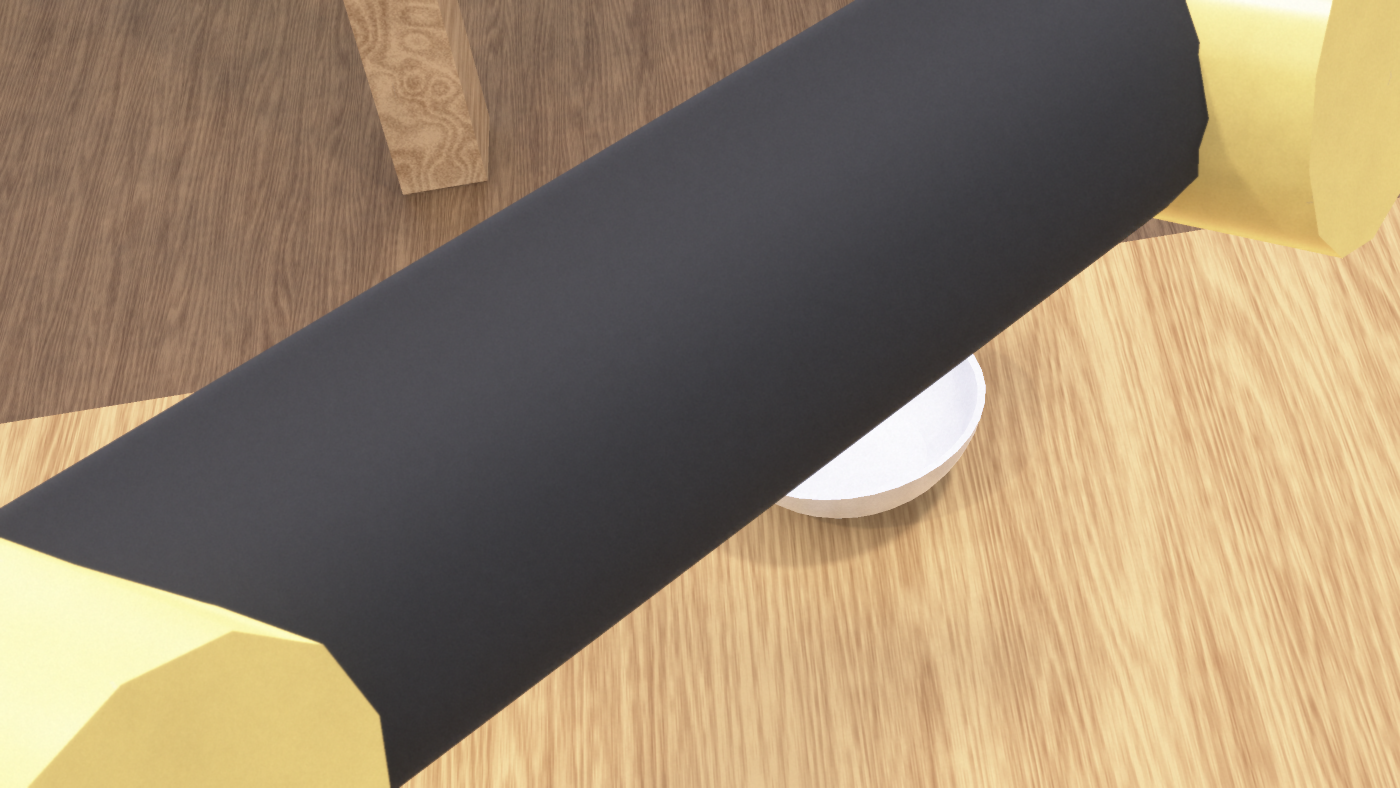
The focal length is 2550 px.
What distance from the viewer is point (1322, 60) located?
0.526 meters

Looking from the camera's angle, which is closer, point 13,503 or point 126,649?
point 126,649

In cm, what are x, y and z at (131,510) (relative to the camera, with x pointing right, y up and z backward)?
(-8.8, -1.8, -39.3)

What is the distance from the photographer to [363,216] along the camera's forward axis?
2.258 meters

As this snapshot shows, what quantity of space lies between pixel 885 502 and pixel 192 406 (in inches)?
21.58

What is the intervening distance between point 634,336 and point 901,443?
1.867ft

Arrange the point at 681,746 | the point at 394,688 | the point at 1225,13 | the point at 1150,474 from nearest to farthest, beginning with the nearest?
the point at 394,688, the point at 1225,13, the point at 681,746, the point at 1150,474

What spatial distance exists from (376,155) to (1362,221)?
1813mm

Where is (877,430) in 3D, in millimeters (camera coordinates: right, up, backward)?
(70, -14, -1009)

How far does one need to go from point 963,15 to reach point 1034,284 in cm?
5.6

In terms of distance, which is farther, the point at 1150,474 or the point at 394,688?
the point at 1150,474

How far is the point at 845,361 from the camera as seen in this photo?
1.542ft

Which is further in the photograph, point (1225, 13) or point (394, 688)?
point (1225, 13)

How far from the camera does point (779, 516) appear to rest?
987 mm

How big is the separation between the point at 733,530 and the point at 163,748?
0.491 ft

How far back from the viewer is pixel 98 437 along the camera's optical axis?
3.594 ft

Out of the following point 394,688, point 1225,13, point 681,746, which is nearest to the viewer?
point 394,688

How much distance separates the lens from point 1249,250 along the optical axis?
105.9 centimetres

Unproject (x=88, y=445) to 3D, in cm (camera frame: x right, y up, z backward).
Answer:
(-26.2, -2.2, -109.2)

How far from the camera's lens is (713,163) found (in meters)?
0.469

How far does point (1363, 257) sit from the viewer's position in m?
1.043

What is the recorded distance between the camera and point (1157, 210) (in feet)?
1.827

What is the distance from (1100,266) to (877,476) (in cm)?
15.2
